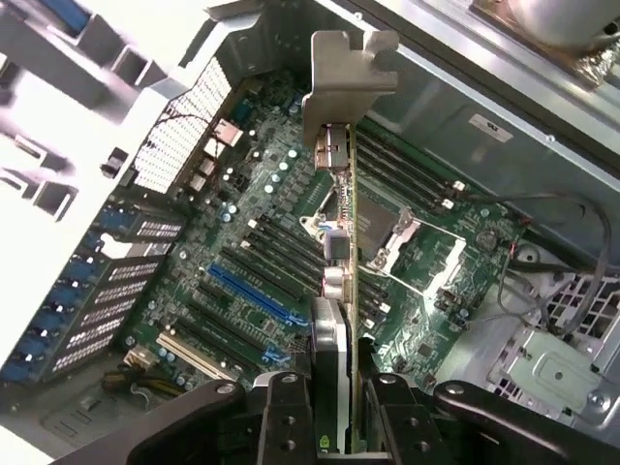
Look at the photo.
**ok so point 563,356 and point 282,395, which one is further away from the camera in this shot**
point 563,356

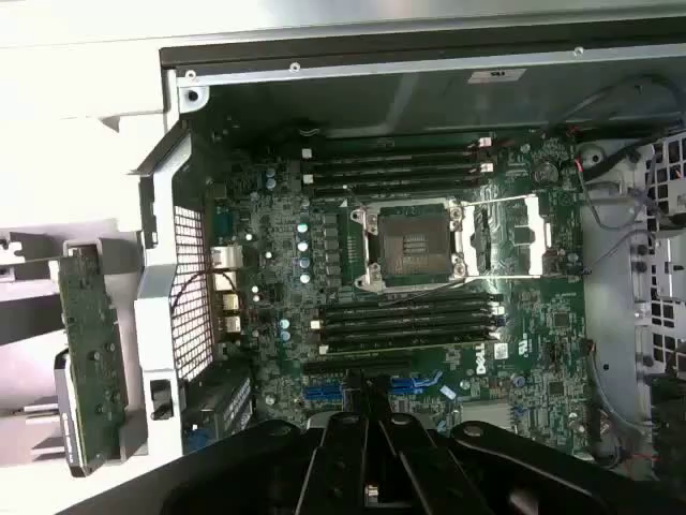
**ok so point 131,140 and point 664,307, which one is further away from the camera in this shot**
point 664,307

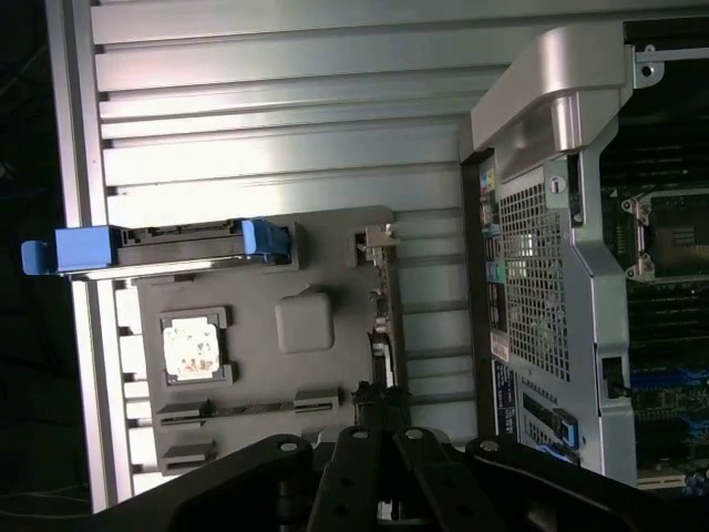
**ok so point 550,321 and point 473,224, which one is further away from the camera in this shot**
point 473,224

